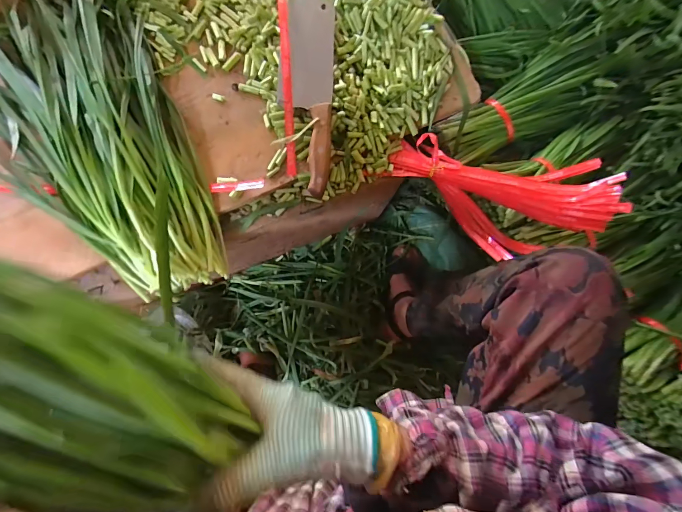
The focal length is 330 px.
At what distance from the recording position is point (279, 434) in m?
0.238

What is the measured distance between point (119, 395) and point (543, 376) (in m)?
0.358

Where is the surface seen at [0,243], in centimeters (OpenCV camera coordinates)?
(-41.4, -1.5, 40.8)

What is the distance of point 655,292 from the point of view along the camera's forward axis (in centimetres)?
47.7

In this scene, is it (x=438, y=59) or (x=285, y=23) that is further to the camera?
(x=438, y=59)

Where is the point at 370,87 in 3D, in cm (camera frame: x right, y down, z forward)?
(4.1, -23.5, 46.6)

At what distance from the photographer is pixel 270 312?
645 millimetres

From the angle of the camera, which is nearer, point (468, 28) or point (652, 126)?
point (652, 126)

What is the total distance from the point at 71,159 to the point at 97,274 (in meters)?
0.142

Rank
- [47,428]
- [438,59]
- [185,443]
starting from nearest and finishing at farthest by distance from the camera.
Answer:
[47,428] → [185,443] → [438,59]

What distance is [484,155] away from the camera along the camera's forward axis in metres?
0.544

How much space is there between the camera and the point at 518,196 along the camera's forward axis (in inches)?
18.15

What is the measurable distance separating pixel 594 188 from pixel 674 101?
0.260m

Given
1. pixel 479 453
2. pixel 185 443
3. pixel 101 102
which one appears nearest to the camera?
pixel 185 443

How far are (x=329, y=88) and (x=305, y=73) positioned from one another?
0.037m

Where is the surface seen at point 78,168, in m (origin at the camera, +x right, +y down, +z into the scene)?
(-0.306, -0.102, 0.391)

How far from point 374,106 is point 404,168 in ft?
0.313

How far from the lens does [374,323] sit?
664 millimetres

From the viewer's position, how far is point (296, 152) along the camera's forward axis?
0.451 m

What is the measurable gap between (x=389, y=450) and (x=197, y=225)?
12.89 inches

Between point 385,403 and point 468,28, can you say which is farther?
point 468,28

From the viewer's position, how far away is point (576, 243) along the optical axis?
0.491 meters

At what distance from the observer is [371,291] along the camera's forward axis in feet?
2.236
